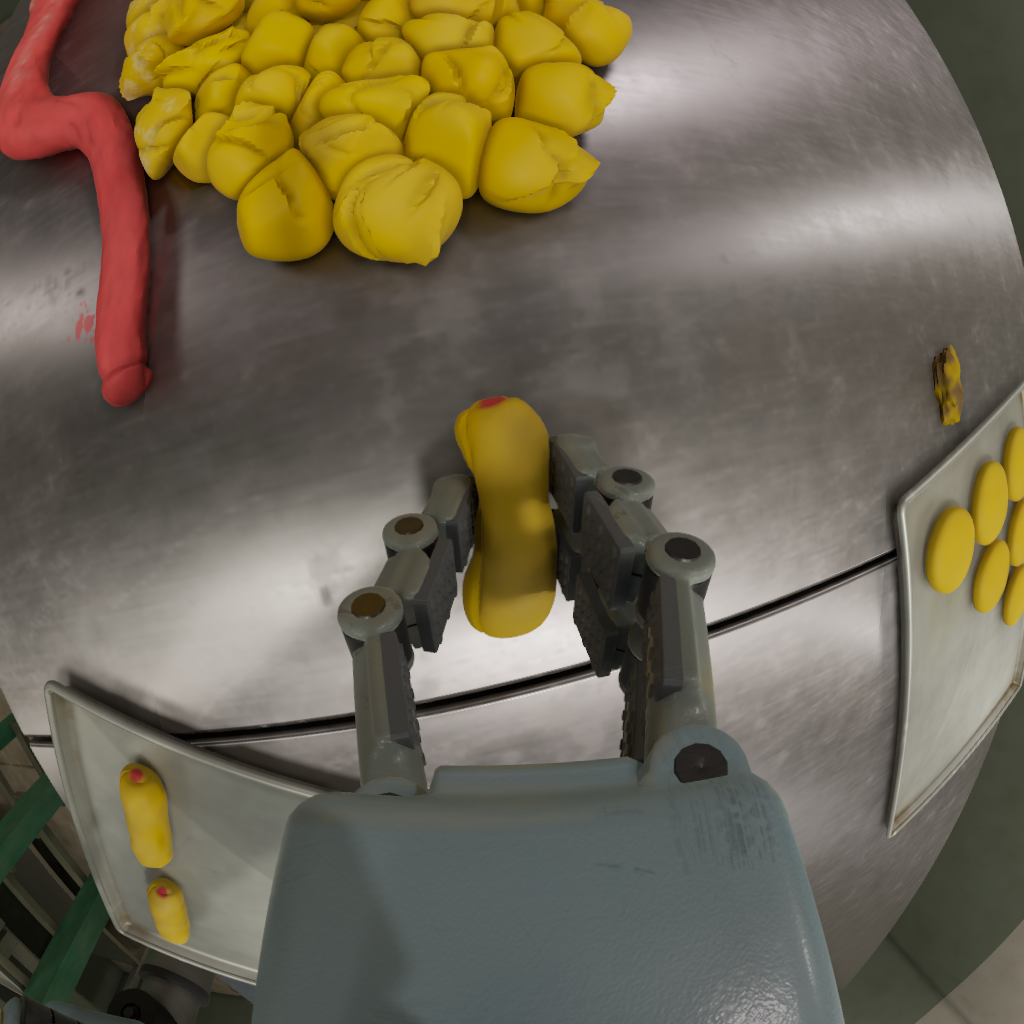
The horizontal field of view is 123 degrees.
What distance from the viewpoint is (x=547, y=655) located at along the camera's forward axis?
213 millimetres

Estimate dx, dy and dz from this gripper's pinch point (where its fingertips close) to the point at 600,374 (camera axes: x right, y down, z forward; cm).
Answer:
(3.7, -5.9, 5.0)

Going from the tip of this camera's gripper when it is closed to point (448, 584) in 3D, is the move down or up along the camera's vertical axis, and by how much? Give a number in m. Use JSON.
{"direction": "down", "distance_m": 0.018}

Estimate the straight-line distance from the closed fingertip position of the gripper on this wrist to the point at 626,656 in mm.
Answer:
57

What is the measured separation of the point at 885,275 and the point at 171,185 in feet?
1.342

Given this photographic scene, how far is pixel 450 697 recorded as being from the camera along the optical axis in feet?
0.692

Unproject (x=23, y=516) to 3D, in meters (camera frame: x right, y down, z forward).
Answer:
(-0.260, 0.002, 0.158)

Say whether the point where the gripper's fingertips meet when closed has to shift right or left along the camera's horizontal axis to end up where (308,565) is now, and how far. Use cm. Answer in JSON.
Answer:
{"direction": "left", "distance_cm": 8.7}

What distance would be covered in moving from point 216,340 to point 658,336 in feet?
0.638

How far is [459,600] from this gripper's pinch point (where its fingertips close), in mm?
72

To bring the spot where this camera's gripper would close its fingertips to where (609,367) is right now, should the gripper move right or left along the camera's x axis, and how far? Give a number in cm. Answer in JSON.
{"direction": "right", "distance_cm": 4.2}

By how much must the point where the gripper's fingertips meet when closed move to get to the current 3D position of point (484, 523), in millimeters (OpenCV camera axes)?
(-8, 3, -11)

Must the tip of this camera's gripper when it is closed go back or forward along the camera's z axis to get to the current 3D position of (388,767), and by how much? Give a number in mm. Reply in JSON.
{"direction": "back", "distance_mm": 74}

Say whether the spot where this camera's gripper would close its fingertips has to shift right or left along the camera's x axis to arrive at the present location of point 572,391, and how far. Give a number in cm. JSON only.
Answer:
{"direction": "right", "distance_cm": 2.5}

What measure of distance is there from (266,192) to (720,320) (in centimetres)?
20.5

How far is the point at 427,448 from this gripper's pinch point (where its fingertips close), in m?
0.062

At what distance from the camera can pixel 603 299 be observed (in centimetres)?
19.1

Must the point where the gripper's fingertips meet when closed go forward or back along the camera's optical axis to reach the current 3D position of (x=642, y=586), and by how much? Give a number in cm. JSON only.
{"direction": "back", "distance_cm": 4.8}

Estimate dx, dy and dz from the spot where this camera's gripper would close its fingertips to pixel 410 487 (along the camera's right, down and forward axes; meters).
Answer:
(-0.042, -0.010, 0.045)

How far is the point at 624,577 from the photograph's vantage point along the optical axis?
9.9 centimetres
